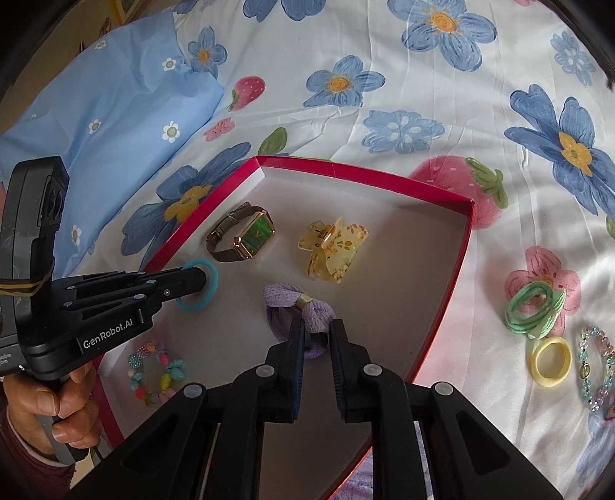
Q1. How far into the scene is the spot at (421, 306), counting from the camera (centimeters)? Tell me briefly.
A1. The spot at (421, 306) is at a depth of 12.3 cm.

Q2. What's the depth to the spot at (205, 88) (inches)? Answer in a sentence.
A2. The camera is separated from the spot at (205, 88) by 16.8 in.

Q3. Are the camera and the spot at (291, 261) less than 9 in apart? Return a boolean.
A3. True

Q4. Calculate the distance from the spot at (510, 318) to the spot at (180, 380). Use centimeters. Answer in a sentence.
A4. In the real scene, the spot at (510, 318) and the spot at (180, 380) are separated by 23.2 cm, point to point.

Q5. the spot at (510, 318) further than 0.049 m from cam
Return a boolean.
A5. True

